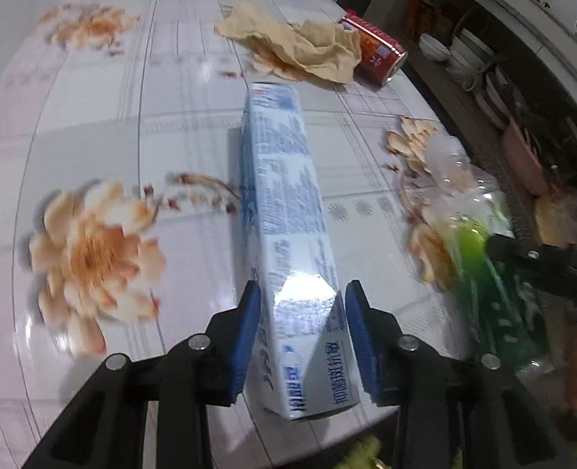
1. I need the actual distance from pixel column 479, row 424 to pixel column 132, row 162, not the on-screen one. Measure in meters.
0.224 meters
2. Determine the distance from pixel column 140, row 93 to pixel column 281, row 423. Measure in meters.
0.267 meters
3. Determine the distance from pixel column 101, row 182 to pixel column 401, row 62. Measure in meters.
0.350 meters
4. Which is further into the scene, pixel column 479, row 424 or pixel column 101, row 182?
pixel column 101, row 182
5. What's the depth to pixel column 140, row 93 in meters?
0.199 meters
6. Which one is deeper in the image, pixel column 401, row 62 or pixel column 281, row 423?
pixel column 401, row 62
